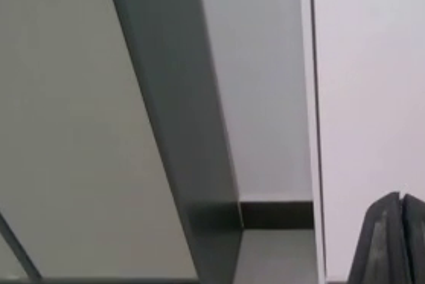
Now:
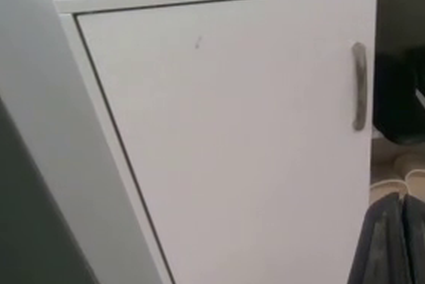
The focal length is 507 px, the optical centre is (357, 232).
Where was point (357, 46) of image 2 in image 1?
out of view
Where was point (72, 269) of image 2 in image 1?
[215, 119]
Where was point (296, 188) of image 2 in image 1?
out of view
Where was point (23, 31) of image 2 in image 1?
out of view
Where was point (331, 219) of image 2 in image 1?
out of view
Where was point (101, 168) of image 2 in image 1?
[262, 21]
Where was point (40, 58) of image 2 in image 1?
out of view
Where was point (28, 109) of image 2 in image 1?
out of view
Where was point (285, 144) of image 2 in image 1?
out of view
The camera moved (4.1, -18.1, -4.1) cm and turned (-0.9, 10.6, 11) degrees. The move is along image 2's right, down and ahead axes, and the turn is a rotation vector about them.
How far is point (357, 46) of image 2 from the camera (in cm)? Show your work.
Match in image 1: out of view, so can't triangulate
Depth ≈ 42.9 cm
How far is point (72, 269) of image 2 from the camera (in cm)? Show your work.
Match in image 1: (215, 119)
Lens distortion: small
Without the rotation = (215, 119) rotated by (0.9, -10.6, -11) degrees = (85, 143)
Shift in y = 143 - 269 = -126 px
Pixels from centre = 143 - 232 = -89 px
Depth = (focal length × move down - pixels from centre × move ahead) / shift = (507 × (-18.1) - (-89) × (-4.1)) / (-126) = (-9176.7 - 364.9) / (-126) = -9541.6 / (-126) = 75.7 cm
